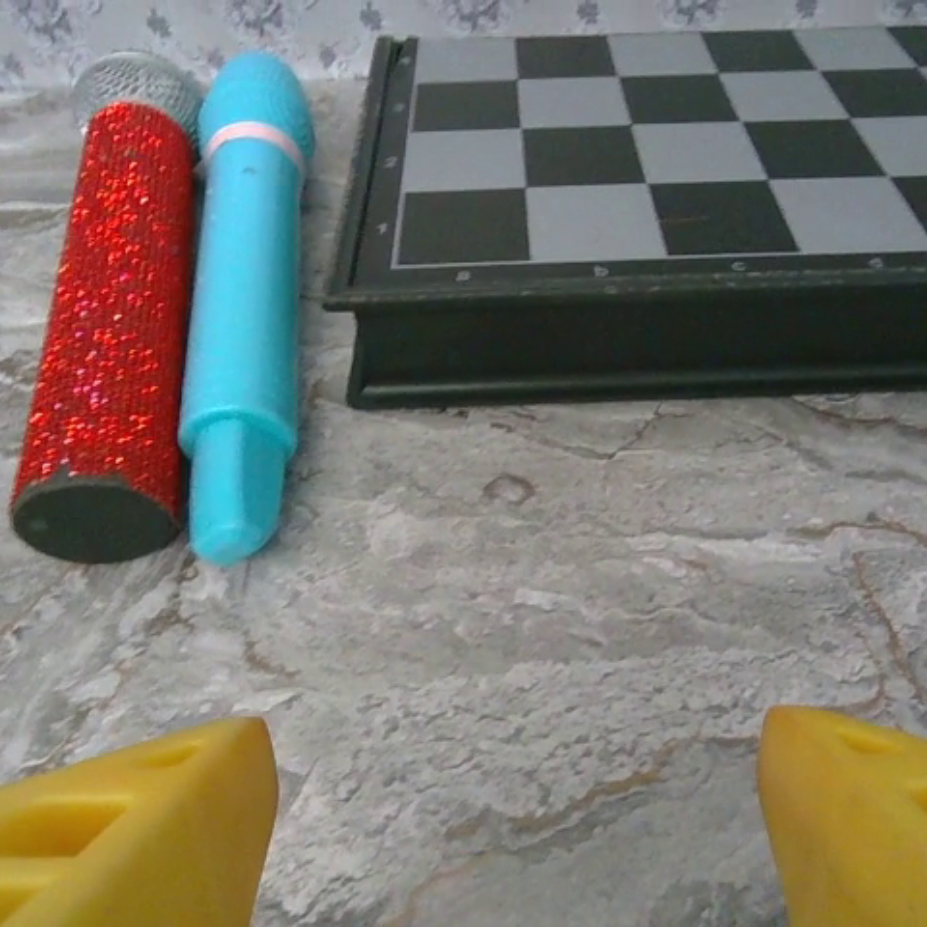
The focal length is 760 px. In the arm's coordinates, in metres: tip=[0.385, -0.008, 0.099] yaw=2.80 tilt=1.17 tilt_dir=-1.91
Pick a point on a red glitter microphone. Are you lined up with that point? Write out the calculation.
Red glitter microphone: at (101, 474)
Spot straight below the gripper: (528, 899)
Offset right in the image ≈ -0.101 m
Offset up in the image ≈ 0.086 m
Image right, in the arm's axes = (cos(yaw), sin(yaw)) = (cos(2.80), sin(2.80)) = (-0.942, 0.335)
Image up, in the arm's axes = (-sin(yaw), cos(yaw)) = (-0.335, -0.942)
Move = offset right × image right + offset up × image up = -0.101 × (-0.942, 0.335) + 0.086 × (-0.335, -0.942) = (0.066, -0.115) m
New position = tip + move = (0.385, -0.008) + (0.066, -0.115) = (0.451, -0.123) m
Length of the move = √(0.066² + (-0.115)²) = 0.133 m
Lined up (within 0.02 m)? 0.133 ≥ 0.02, so no
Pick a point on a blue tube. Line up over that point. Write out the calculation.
Blue tube: at (242, 367)
Spot straight below the gripper: (528, 899)
Offset right in the image ≈ -0.076 m
Offset up in the image ≈ 0.127 m
Image right, in the arm's axes = (cos(yaw), sin(yaw)) = (cos(2.80), sin(2.80)) = (-0.942, 0.335)
Image up, in the arm's axes = (-sin(yaw), cos(yaw)) = (-0.335, -0.942)
Move = offset right × image right + offset up × image up = -0.076 × (-0.942, 0.335) + 0.127 × (-0.335, -0.942) = (0.029, -0.145) m
New position = tip + move = (0.385, -0.008) + (0.029, -0.145) = (0.414, -0.153) m
Length of the move = √(0.029² + (-0.145)²) = 0.148 m
Lined up before the move (within 0.02 m)? 0.148 ≥ 0.02, so no
